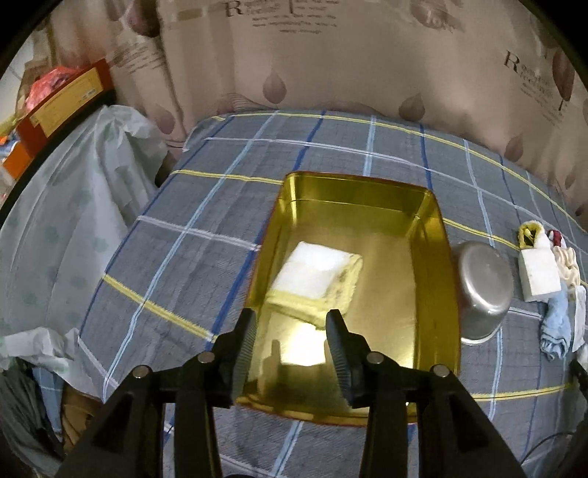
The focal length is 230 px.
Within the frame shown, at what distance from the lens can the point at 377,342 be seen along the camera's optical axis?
186 mm

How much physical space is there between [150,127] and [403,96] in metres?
0.723

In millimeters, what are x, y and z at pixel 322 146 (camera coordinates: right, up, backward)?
(54, 180, -345)

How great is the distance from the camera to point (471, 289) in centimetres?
16.1

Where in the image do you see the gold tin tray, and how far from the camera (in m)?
[352, 195], 0.258 m

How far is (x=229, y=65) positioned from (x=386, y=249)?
0.499 metres

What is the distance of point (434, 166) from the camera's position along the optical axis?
0.308 metres

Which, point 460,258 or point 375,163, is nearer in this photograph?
point 460,258

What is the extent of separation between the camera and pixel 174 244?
0.265m

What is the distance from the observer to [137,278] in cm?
24.2

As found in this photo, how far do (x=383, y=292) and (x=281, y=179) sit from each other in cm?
20.5

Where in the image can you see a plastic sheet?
[66,220]

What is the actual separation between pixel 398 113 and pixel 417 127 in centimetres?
4.9

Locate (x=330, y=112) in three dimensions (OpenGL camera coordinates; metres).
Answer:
(0.085, 0.298, -0.404)

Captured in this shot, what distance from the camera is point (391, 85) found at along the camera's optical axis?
0.300 metres

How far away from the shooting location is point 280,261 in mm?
235

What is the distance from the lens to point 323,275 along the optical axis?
0.191 m

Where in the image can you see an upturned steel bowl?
[481, 286]

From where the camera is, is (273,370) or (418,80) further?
(418,80)
